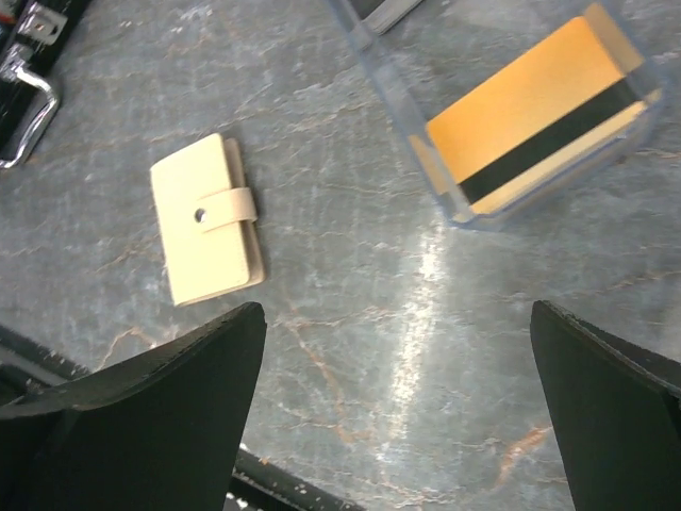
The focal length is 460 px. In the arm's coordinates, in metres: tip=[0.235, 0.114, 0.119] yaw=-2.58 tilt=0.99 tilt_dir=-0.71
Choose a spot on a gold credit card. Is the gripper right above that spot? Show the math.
Gold credit card: at (516, 106)
Spot straight below the gripper: (483, 295)
Gap right in the picture: about 0.025 m
Gap up in the picture: about 0.089 m
Picture right, in the arm's axes = (cos(yaw), sin(yaw)) = (cos(-2.58), sin(-2.58)) = (-0.846, -0.533)
Picture up, in the arm's axes = (-sin(yaw), cos(yaw)) = (0.533, -0.846)
Move = gap right * picture right + gap up * picture up = 0.025 * (-0.846, -0.533) + 0.089 * (0.533, -0.846) = (0.026, -0.089) m
Goal = tip + move = (0.235, 0.114) + (0.026, -0.089) = (0.261, 0.025) m
Length of the move = sqrt(0.026^2 + (-0.089)^2) = 0.093 m
Lined up (within 0.02 m)? 0.093 >= 0.02, so no
